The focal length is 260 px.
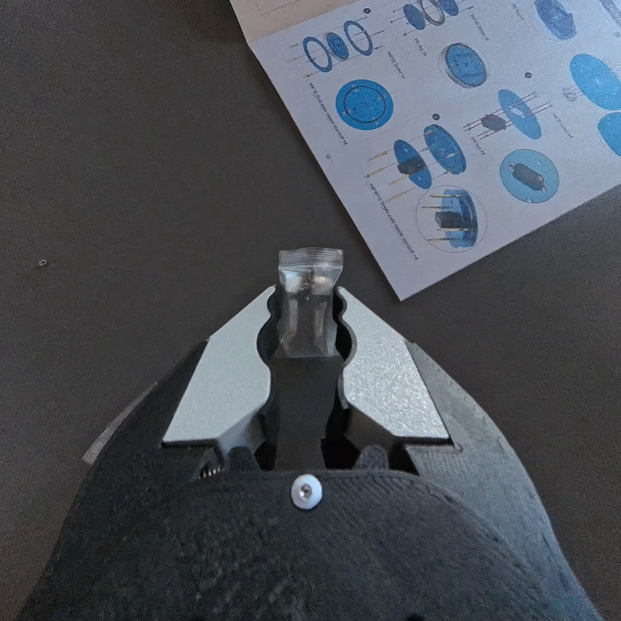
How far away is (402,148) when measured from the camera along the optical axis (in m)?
0.175

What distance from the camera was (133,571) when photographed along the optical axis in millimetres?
41

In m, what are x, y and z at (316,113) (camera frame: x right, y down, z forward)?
(0.004, -0.133, 0.176)

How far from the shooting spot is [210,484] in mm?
51

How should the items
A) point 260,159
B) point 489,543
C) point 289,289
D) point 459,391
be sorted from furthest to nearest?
point 260,159, point 289,289, point 459,391, point 489,543

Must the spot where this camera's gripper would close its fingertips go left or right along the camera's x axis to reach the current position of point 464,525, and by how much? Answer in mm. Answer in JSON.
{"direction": "right", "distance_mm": 29}

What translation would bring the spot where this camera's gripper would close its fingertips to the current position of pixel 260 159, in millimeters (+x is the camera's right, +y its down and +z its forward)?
(-31, -85, 17)

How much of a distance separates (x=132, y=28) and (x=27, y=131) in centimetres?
10.2

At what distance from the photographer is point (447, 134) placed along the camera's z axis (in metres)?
0.177

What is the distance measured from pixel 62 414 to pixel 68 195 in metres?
0.129

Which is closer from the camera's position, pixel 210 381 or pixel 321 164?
pixel 210 381

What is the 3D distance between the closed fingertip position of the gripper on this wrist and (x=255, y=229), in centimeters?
5.0

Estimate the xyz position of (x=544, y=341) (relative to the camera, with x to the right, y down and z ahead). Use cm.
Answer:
(14.0, 1.8, 15.6)

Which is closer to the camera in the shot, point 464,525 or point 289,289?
point 464,525

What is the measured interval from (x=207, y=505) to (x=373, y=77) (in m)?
0.249

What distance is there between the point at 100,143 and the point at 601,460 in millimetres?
353

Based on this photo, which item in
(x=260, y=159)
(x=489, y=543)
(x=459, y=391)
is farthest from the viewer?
(x=260, y=159)

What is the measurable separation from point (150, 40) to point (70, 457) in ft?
0.882

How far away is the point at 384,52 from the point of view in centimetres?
18.6

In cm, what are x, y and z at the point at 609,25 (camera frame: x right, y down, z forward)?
(22.7, -21.6, 19.8)

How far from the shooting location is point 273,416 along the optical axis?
0.140m

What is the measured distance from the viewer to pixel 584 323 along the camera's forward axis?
15.8 cm

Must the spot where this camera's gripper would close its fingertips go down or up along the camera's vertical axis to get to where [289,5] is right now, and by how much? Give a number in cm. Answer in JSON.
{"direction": "up", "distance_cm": 20.5}

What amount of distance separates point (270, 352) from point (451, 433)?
6.8 centimetres

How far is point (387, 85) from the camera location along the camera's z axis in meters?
0.182

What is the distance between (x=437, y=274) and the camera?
16.1 centimetres

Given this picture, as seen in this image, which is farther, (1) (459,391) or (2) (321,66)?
(2) (321,66)
